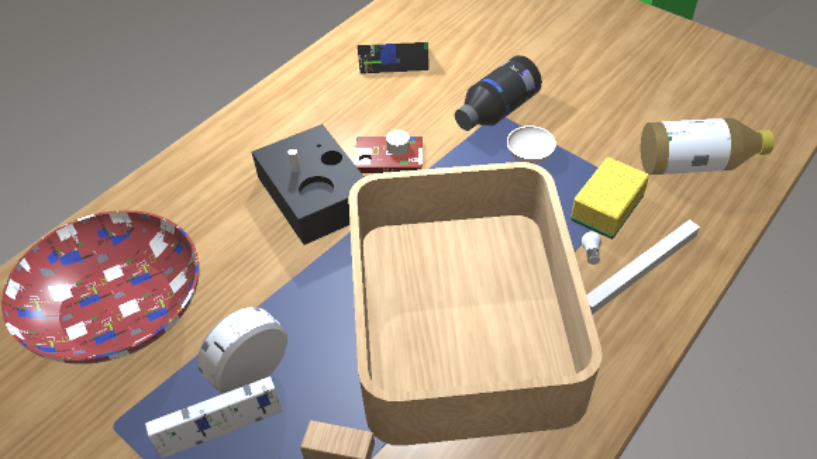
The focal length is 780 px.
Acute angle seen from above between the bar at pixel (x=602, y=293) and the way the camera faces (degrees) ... 54
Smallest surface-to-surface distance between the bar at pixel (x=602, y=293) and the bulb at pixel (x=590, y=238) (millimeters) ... 25
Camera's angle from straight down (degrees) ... 42
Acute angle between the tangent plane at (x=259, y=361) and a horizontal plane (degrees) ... 90
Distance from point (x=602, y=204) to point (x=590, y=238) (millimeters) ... 43
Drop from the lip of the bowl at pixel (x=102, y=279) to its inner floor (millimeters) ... 41
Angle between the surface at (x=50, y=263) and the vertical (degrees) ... 43
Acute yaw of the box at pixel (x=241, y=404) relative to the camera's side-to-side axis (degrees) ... 23
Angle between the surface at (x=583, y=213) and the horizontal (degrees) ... 90
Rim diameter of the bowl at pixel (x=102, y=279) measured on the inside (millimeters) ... 189
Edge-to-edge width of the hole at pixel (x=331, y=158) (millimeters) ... 26
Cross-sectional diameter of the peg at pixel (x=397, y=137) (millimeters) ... 29
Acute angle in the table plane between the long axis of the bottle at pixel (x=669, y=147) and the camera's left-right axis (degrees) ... 3
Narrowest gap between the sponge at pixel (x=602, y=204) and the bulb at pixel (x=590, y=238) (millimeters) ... 14
